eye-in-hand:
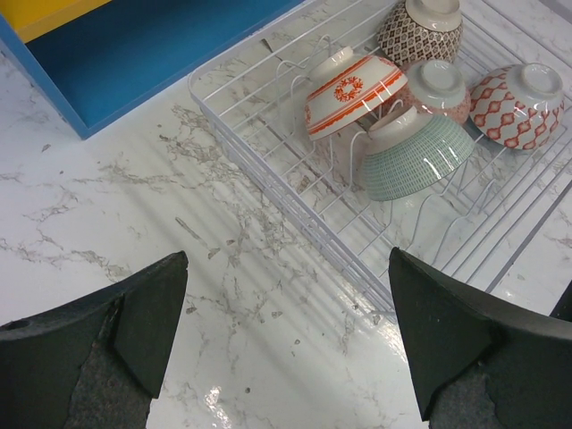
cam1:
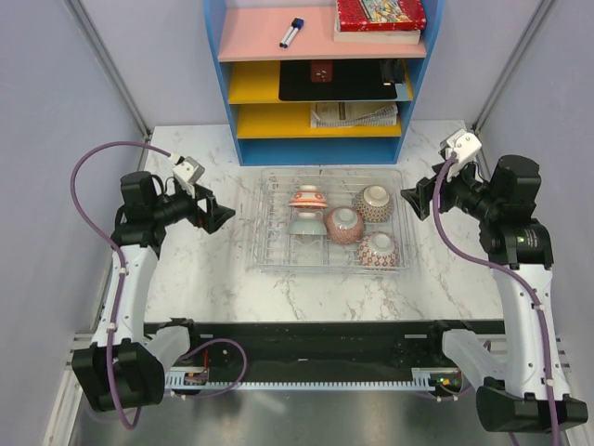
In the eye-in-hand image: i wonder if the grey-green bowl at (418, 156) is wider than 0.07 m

Yes

